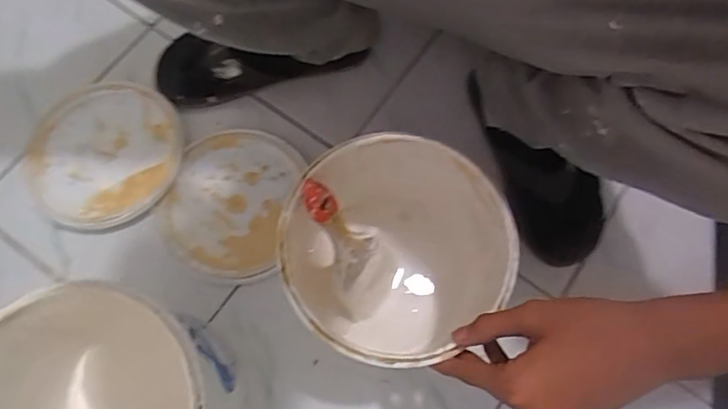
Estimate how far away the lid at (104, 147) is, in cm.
60.5
